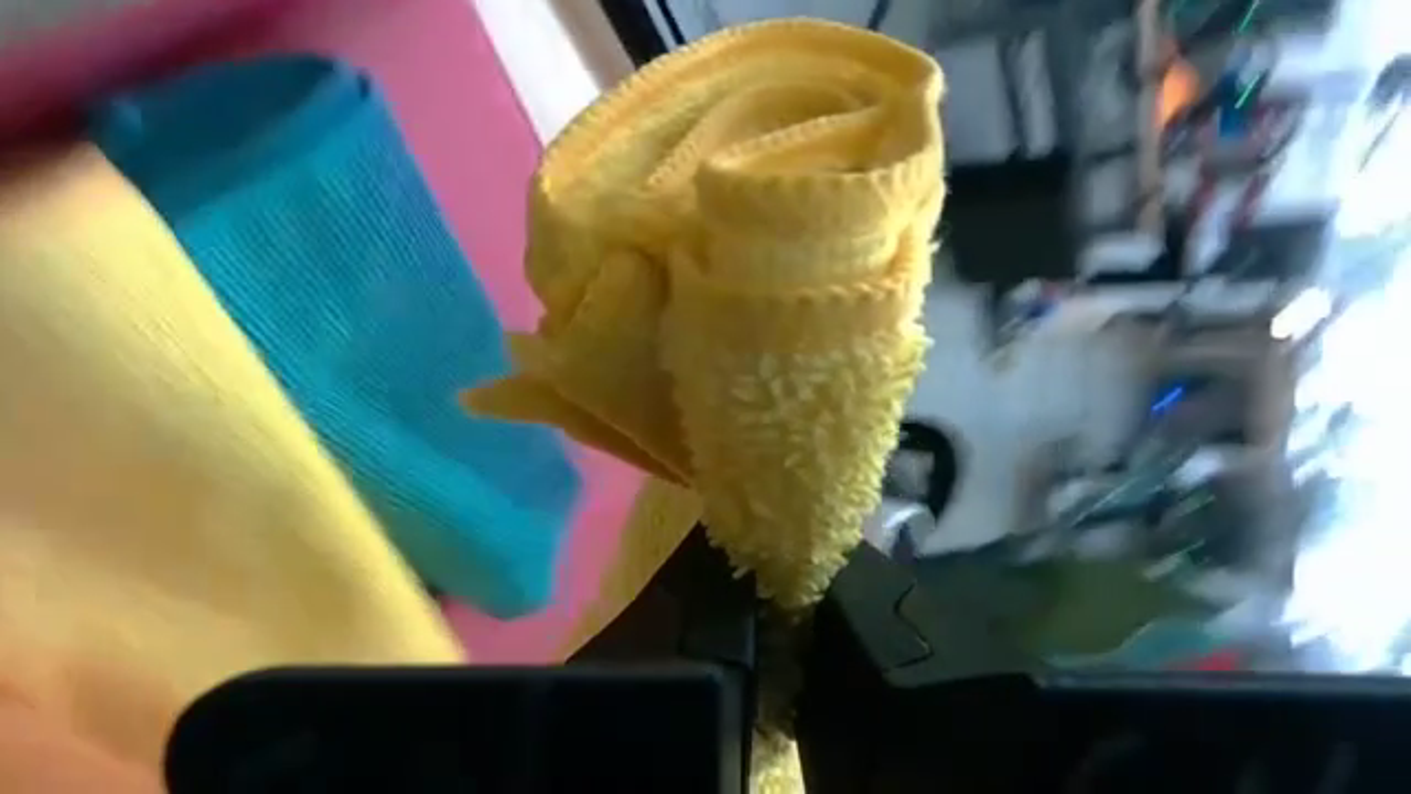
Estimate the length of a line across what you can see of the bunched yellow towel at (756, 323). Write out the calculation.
Real size ≈ 4.9 cm
Edges: (527, 251), (918, 375)
Size in pixels = √((918 - 527)² + (375 - 251)²) = 410 px
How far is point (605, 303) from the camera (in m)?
0.083
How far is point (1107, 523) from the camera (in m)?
3.749
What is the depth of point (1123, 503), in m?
3.698
